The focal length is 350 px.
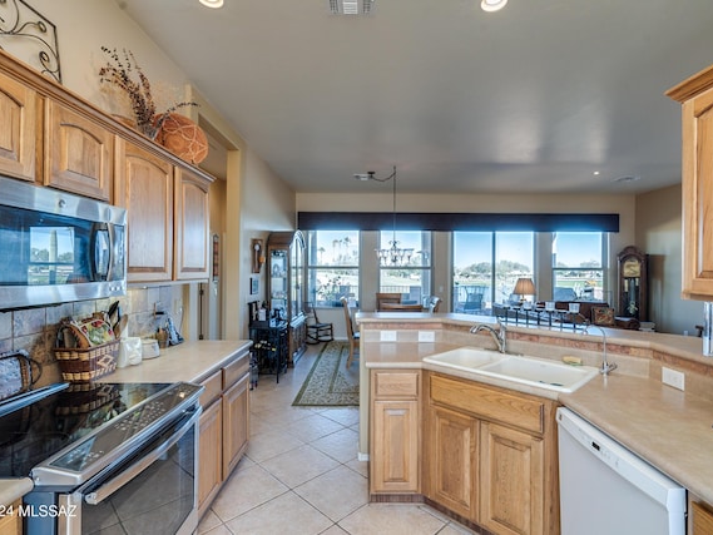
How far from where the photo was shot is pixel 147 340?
2302 mm

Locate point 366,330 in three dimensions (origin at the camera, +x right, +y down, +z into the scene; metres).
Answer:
(0.08, 0.49, 2.71)

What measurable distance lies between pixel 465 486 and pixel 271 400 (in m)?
2.57

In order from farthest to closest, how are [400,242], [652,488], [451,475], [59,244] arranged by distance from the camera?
[400,242], [451,475], [59,244], [652,488]

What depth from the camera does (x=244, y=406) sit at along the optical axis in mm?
2586

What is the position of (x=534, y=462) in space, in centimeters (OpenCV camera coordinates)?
(86, 94, 164)

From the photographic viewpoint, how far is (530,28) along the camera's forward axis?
6.96 ft

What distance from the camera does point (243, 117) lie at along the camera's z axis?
11.6ft

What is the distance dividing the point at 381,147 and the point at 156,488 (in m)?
3.94

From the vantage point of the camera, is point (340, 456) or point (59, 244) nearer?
point (59, 244)

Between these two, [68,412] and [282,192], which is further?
[282,192]

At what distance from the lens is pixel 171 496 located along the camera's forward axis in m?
1.55

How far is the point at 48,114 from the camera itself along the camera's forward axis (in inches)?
51.4

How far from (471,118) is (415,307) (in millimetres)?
2541

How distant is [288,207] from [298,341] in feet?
8.22

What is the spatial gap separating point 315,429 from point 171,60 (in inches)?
128

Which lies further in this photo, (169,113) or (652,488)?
(169,113)

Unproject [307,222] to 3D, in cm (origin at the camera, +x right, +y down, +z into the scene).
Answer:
(-98, -92, 707)

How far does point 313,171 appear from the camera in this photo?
552 centimetres

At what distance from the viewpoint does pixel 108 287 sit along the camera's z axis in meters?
1.54

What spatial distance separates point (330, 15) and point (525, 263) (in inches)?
259

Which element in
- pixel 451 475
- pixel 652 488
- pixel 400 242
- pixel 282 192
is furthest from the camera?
pixel 400 242

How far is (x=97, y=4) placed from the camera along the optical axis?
1.99 m
